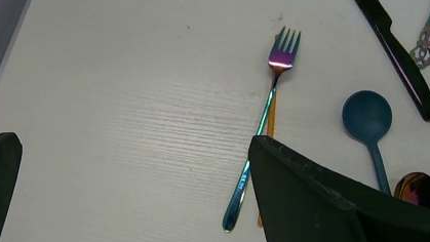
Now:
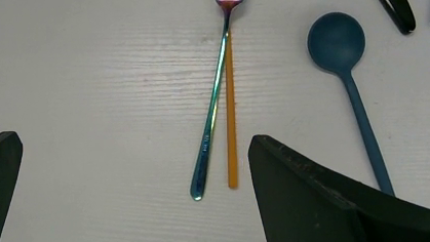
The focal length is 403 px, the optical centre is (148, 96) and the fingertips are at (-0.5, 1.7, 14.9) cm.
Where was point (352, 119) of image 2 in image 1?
[374, 184]
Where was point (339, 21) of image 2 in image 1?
[371, 98]
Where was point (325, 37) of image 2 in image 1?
[358, 110]
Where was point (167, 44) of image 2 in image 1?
[220, 92]
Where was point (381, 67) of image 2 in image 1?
[403, 144]
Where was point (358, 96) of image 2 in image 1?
[382, 165]
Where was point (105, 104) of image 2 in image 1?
[156, 133]
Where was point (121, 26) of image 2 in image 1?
[181, 70]
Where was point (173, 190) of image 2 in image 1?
[206, 218]
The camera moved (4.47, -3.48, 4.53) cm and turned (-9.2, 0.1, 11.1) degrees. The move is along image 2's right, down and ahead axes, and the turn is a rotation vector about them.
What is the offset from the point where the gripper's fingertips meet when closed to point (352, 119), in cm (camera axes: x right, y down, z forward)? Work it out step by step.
In image 1: (374, 184)
Lens distortion: small
With the camera's turn undone = (374, 184) rotated by (9.2, -0.1, -11.1) degrees = (376, 74)
Shift in y = 74 - 119 = -45 px
Pixels from centre = 74 - 96 = -22 px
Depth = (focal length * move down - pixels from centre * move ahead) / shift = (403 * (-3.48) - (-22) * 4.53) / (-45) = (-1402.44 - (-99.66)) / (-45) = -1302.78 / (-45) = 29.0 cm
Right of the camera ~ 14.9 cm
Down from the camera ~ 1.7 cm
Offset = (right, down, depth) - fingertips = (14.9, 1.7, 29.0) - (-0.5, 1.7, 14.9) = (15.4, 0.0, 14.1) cm
If I closed now, would that point be between the fingertips? no
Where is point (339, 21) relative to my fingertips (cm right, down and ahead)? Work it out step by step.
In image 1: (371, 98)
Lens distortion: small
With the camera's turn undone = (371, 98) rotated by (9.2, -0.1, -11.1) degrees = (365, -11)
Shift in y = -11 - 21 = -32 px
Pixels from centre = -11 - 96 = -107 px
Depth = (focal length * move down - pixels from centre * move ahead) / shift = (403 * (-3.48) - (-107) * 4.53) / (-32) = (-1402.44 - (-484.71)) / (-32) = -917.73 / (-32) = 28.7 cm
Right of the camera ~ 13.7 cm
Down from the camera ~ -5.5 cm
Offset = (right, down, depth) - fingertips = (13.7, -5.5, 28.7) - (-0.5, 1.7, 14.9) = (14.2, -7.2, 13.8) cm
If I closed now, would that point be between the fingertips? no
